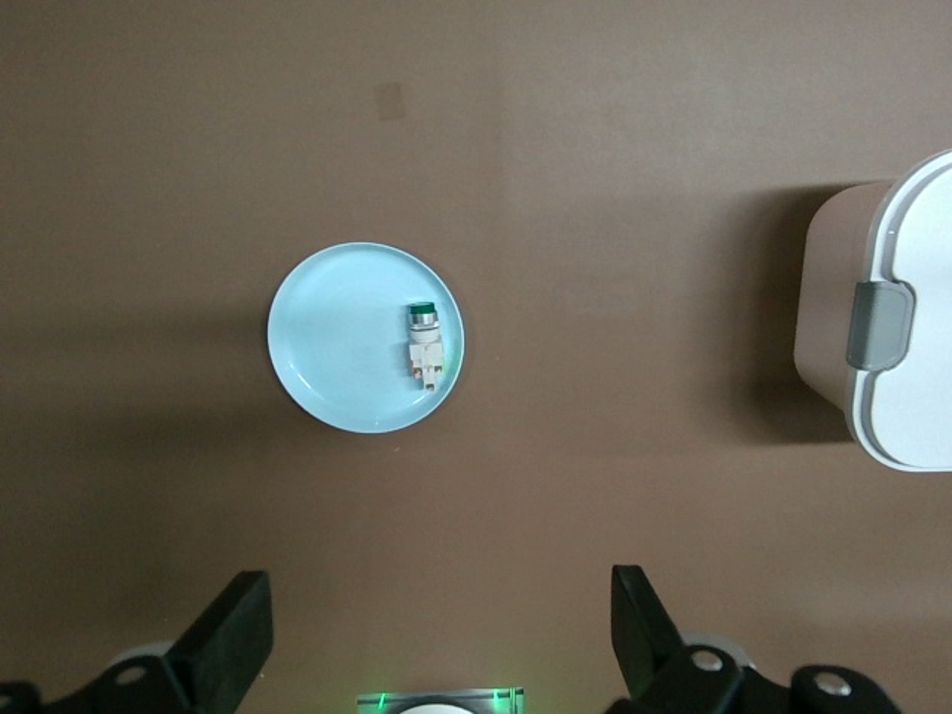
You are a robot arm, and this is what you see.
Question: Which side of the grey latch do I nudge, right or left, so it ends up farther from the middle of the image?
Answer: Left.

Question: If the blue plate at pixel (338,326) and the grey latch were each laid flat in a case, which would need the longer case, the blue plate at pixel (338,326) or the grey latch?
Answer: The blue plate.

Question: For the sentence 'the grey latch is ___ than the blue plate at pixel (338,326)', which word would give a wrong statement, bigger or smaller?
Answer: Bigger.

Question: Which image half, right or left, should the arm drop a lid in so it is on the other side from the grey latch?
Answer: Left.

